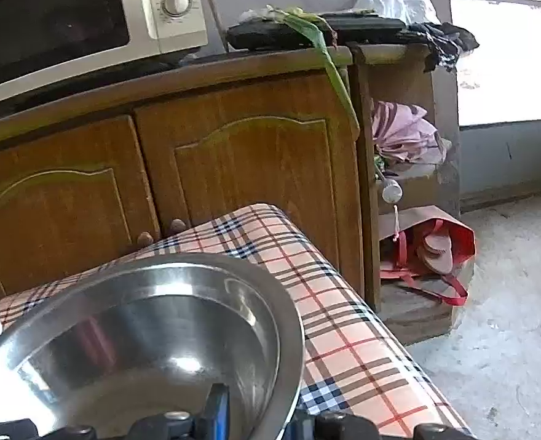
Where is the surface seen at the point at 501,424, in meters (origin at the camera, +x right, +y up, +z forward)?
(0.480, -0.398, 0.783)

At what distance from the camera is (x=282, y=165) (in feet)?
2.63

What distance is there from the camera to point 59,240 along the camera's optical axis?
74.4 centimetres

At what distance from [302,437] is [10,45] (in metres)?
0.83

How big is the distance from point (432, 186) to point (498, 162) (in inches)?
21.84

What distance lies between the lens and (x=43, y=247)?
74.1cm

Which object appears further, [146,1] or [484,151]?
[484,151]

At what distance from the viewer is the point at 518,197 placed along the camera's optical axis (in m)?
1.75

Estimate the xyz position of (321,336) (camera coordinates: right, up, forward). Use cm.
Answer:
(5.1, -11.5, 44.3)

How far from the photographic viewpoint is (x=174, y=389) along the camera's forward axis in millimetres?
176

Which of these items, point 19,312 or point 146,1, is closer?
point 19,312

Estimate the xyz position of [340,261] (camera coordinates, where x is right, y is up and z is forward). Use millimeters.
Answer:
(140, -80, 902)

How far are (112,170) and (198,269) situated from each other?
23.62 inches

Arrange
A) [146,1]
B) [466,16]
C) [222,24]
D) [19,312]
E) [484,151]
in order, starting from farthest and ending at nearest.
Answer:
[484,151] → [466,16] → [222,24] → [146,1] → [19,312]

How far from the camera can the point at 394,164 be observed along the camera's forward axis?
3.261 feet

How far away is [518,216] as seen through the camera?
5.233ft

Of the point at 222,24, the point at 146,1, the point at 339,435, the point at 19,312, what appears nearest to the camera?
the point at 339,435

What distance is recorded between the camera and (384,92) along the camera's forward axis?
3.643ft

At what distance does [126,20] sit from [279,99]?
0.977 feet

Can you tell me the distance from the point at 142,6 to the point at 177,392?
0.72m

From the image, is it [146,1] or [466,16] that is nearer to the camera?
[146,1]

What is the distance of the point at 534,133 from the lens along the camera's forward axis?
1.72 m

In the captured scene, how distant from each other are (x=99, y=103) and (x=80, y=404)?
60.8cm
